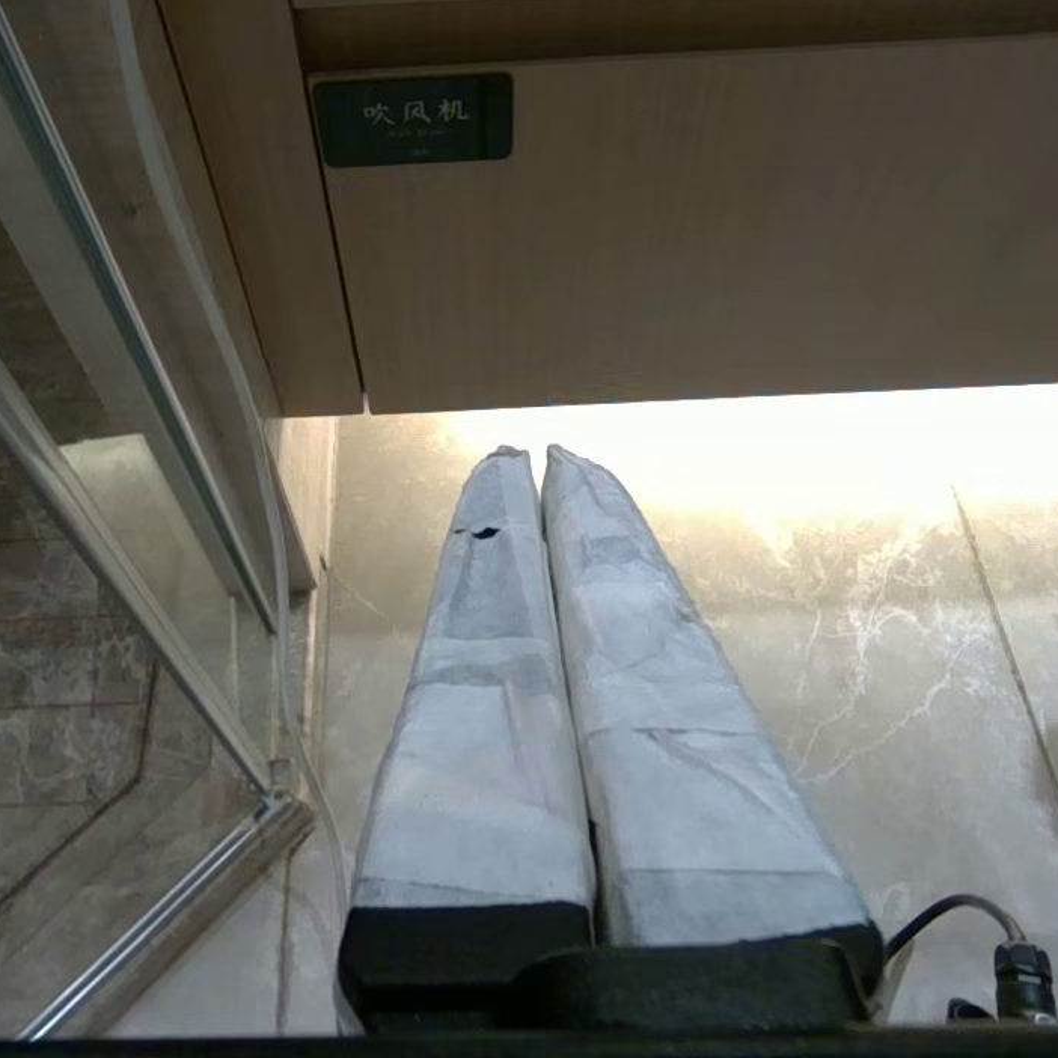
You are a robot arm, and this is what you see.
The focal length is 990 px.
Query: The black tag near (x=392, y=121): how wide in centimeters? Leave out the unit.
Result: 4.1
Query: Okay, and how long is the black tag near (x=392, y=121) in centimeters? Leave out the unit.
Result: 9.8
Query: Work out how far the black tag near (x=392, y=121) is from the camera's viewpoint. Measure in centimeters. Leave out the unit.
Result: 49.7
